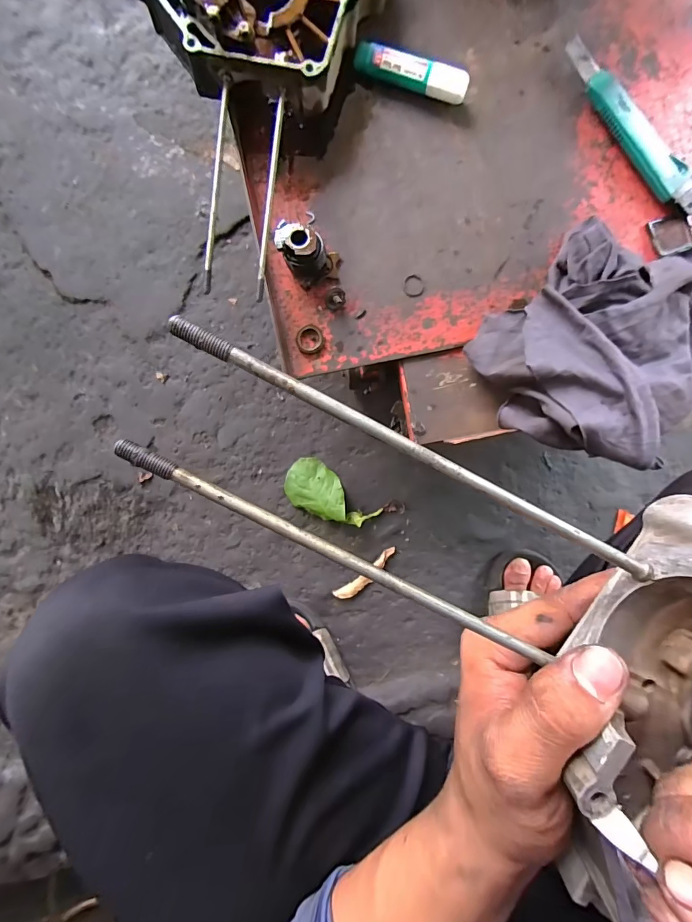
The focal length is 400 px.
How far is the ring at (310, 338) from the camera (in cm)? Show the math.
Opposite edges: (310, 325), (310, 355)
Actual size ≈ 3.0 cm
Size in pixels = 355 - 325 = 30 px
Distance = focal length * actual size / size in pixels = 400 * 3.0 / 30 = 40.0 cm
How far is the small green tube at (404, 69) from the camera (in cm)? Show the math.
Opposite edges: (354, 56), (468, 89)
Actual size ≈ 10.9 cm
Size in pixels = sqrt((468 - 354)^2 + (89 - 56)^2) = 119 px
Distance = focal length * actual size / size in pixels = 400 * 10.9 / 119 = 36.6 cm
